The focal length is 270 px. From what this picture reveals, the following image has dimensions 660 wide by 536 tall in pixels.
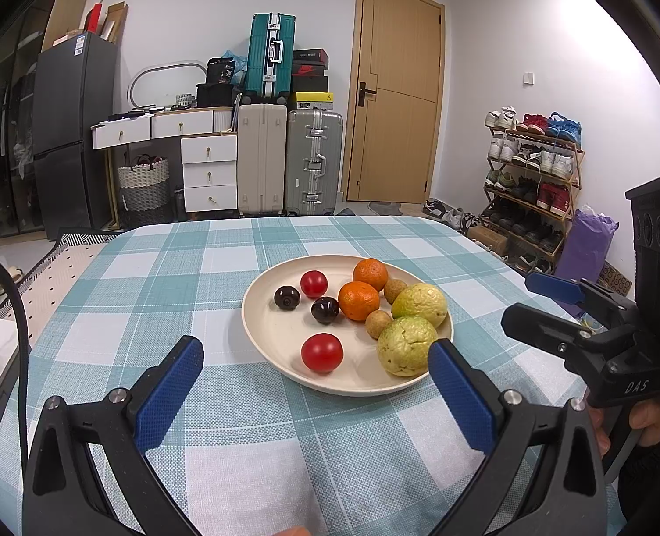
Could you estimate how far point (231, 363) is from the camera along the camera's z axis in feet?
0.77

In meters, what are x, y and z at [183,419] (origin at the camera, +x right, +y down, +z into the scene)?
(-0.116, 0.125, 0.169)

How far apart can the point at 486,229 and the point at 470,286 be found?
1.63m

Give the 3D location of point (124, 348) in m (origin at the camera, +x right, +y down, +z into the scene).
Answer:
(-0.214, 0.088, 0.214)

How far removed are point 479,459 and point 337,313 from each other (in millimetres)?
212

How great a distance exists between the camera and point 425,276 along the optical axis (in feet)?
1.38

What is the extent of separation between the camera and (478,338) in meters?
0.29

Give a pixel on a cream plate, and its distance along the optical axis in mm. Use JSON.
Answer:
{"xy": [264, 331], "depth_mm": 267}

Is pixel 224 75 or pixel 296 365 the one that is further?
pixel 224 75

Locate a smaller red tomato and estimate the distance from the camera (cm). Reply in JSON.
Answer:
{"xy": [313, 284], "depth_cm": 32.1}

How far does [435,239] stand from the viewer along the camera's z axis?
568mm

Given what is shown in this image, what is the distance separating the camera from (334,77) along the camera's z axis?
6.247ft

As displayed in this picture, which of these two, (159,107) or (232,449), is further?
(159,107)

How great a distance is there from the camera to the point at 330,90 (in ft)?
6.42

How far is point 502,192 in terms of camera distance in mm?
1639

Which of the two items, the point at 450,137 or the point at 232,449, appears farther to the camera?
the point at 450,137

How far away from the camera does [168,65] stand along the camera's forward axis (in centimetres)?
141.4

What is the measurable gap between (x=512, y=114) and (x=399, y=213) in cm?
139.8

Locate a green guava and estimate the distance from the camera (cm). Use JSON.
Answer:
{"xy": [406, 346], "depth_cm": 21.0}

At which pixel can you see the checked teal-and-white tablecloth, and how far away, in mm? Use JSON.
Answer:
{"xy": [243, 428], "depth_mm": 177}

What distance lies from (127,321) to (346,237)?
15.84 inches
